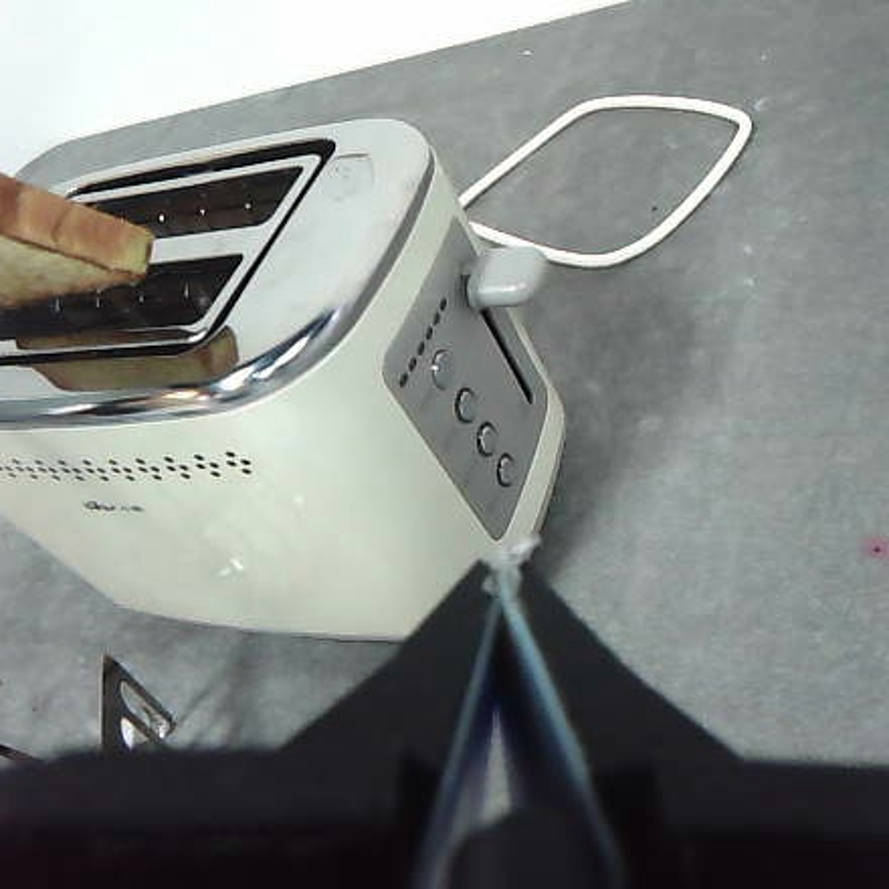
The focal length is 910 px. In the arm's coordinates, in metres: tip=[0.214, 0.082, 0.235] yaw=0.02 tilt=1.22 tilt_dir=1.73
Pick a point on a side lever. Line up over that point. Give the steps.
Side lever: at (506, 277)
Where the gripper would land: below the image
Offset right in the image ≈ -0.035 m
Offset up in the image ≈ 0.201 m
Image right, in the arm's axes = (cos(yaw), sin(yaw)) = (cos(0.02), sin(0.02)) = (1.000, 0.020)
Image up, in the arm's axes = (-sin(yaw), cos(yaw)) = (-0.020, 1.000)
Move = offset right × image right + offset up × image up = -0.035 × (1.000, 0.020) + 0.201 × (-0.020, 1.000) = (-0.039, 0.200) m
Goal = tip + move = (0.214, 0.082) + (-0.039, 0.200) = (0.175, 0.282) m
Distance to move = √((-0.039)² + 0.200²) = 0.204 m
Lined up before moving (within 0.02 m)? 0.204 ≥ 0.02, so no
